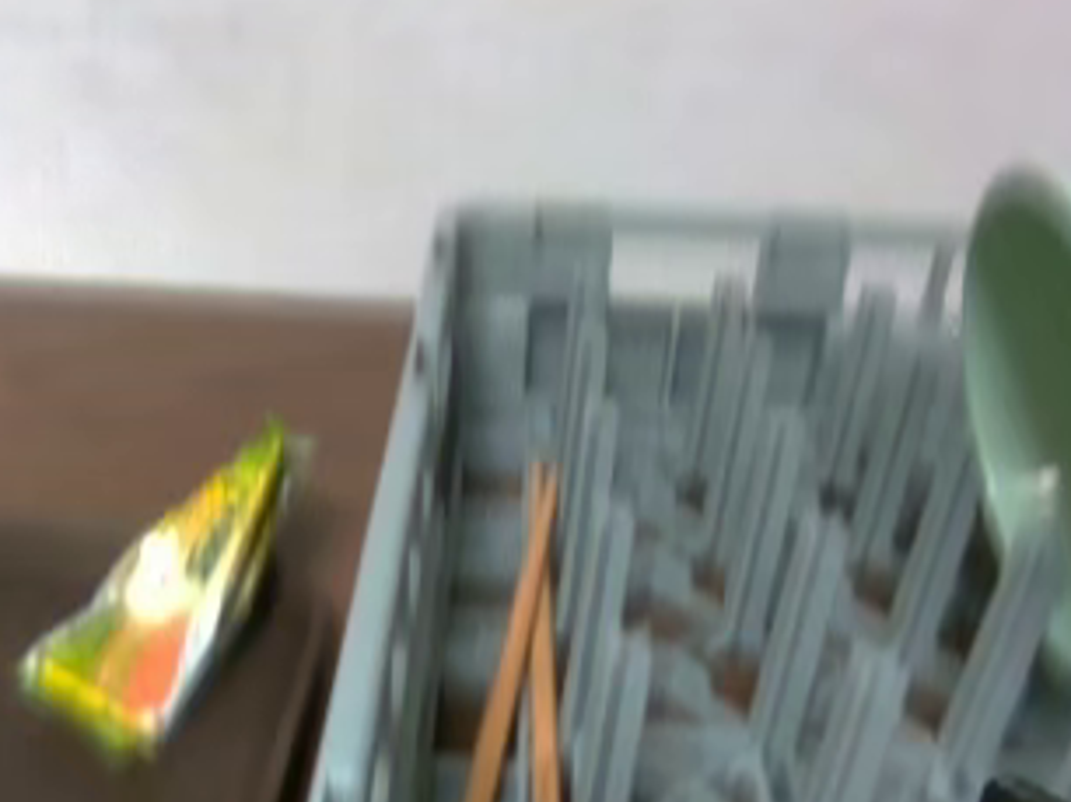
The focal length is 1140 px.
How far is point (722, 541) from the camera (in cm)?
40.3
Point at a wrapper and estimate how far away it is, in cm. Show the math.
Location: (113, 670)
Edge pixels: (71, 720), (281, 509)
Apparent span = √((281 − 71)² + (720 − 509)²) = 298 px
Real span ≈ 9.7 cm
Depth = focal length × real span / apparent span = 1140 × 9.7 / 298 = 37.1 cm
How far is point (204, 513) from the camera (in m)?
0.395
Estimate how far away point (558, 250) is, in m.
0.453
